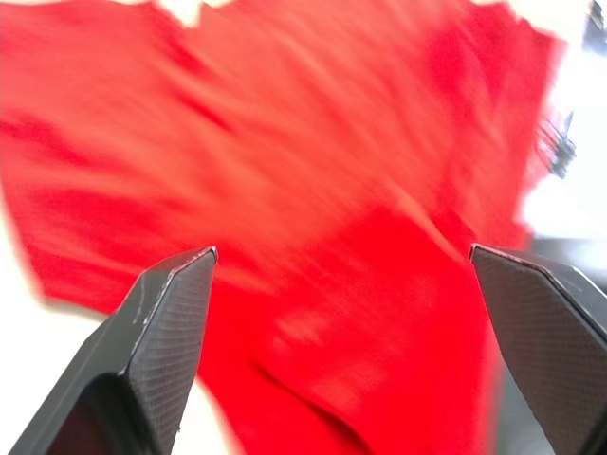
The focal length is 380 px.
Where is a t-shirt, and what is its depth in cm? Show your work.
Location: (332, 189)
Opposite edges: (14, 227), (523, 227)
Size in pixels = 523 − 14 = 509 px
Actual size ≈ 27.1 cm
Depth = focal length × actual size / size in pixels = 380 × 27.1 / 509 = 20.2 cm
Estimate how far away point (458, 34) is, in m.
0.321
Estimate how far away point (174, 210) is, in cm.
18.9
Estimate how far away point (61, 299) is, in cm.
16.1
